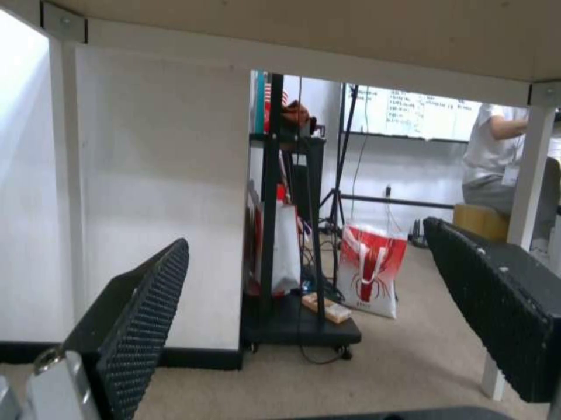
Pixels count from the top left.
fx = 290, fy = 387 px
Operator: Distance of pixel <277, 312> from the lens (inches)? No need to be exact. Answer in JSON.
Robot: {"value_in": 41}
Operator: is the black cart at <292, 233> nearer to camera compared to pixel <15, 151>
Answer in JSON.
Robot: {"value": false}
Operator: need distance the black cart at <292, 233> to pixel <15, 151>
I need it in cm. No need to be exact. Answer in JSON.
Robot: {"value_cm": 85}
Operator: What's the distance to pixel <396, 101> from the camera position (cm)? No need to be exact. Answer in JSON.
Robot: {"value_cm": 259}
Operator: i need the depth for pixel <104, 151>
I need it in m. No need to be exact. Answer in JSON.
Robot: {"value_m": 0.77}
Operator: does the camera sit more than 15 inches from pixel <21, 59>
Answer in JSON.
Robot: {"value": true}
